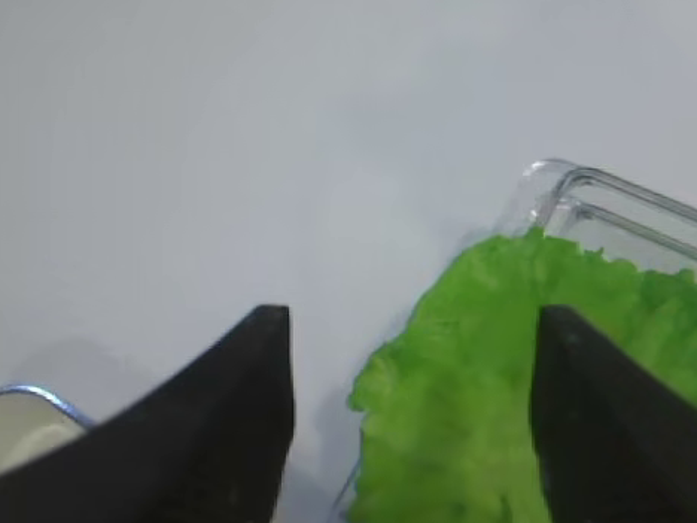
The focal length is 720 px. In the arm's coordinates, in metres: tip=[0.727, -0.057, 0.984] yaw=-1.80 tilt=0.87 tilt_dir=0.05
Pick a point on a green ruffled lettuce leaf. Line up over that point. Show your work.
Green ruffled lettuce leaf: at (457, 440)
Where the gripper would land: (497, 429)
Gap right in the image ≈ -0.010 m
Gap up in the image ≈ -0.002 m
Image right, in the arm's axes = (cos(yaw), sin(yaw)) = (cos(-1.80), sin(-1.80)) = (-0.227, -0.974)
Image up, in the arm's axes = (-sin(yaw), cos(yaw)) = (0.974, -0.227)
Move = gap right * image right + gap up * image up = -0.010 * (-0.227, -0.974) + (-0.002) * (0.974, -0.227) = (0.000, 0.010) m
New position = tip + move = (0.727, -0.057) + (0.000, 0.010) = (0.727, -0.047) m
Length of the move = sqrt(0.000^2 + 0.010^2) = 0.010 m
Lined up before moving (within 0.02 m)? 0.010 < 0.02, so yes
